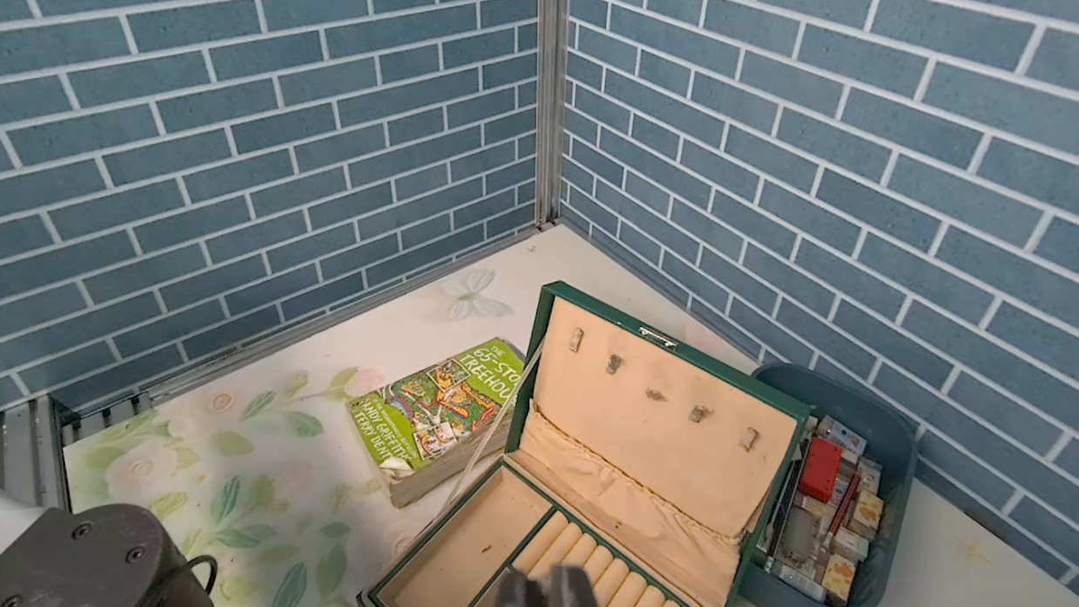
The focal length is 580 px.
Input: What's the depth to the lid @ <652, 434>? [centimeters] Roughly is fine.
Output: About 50 cm from the camera.
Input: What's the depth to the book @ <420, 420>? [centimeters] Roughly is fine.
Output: About 63 cm from the camera.
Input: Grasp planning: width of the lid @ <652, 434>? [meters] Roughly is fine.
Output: roughly 0.23 m
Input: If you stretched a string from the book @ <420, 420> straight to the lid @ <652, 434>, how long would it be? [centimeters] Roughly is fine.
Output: roughly 26 cm
